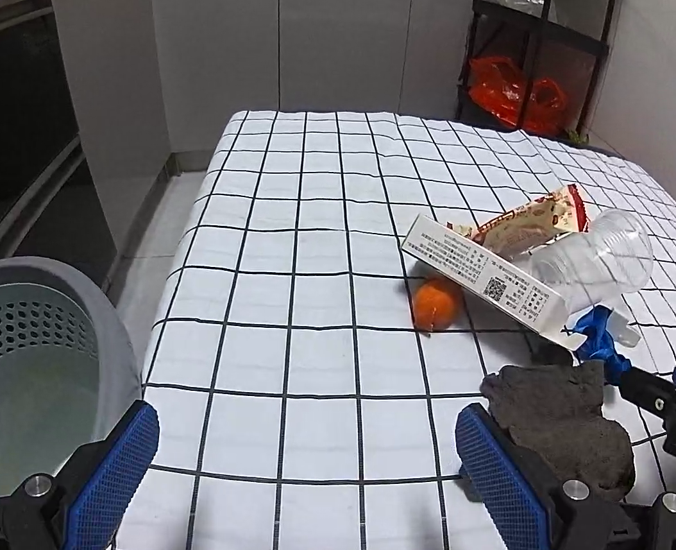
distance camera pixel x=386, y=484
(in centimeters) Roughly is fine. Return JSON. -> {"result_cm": 17}
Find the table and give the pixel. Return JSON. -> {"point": [320, 176]}
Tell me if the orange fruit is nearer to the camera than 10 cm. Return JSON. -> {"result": false}
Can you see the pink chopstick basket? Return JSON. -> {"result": false}
